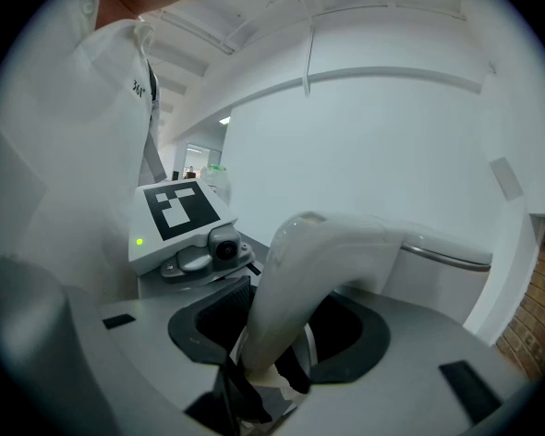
**Question:** What's the distance from my viewpoint to point (x=357, y=106)? Answer in a sentence.
**Answer:** The depth is 61.2 centimetres.

**Question:** Not the pixel distance, the real one: how far is point (x=399, y=162) from point (x=276, y=88)? Tell me briefly.
**Answer:** Roughly 114.1 centimetres.

**Question:** What's the 3D distance point (x=347, y=106) to point (x=269, y=112)? Tell me briefly.
**Answer:** Around 67.4 centimetres, point to point.

**Question:** Please compute the straight-line distance between point (x=270, y=188) and point (x=270, y=209). Answer in a sentence.
**Answer:** It's about 16.0 centimetres.

**Question:** From the camera's point of view, which is nearer: point (x=276, y=88) or point (x=347, y=106)? Answer in a sentence.
**Answer:** The nearer one is point (x=347, y=106).

**Question:** Which is the closer of the two, point (x=269, y=112) or point (x=399, y=162)? Answer in a sentence.
**Answer:** That would be point (x=399, y=162).

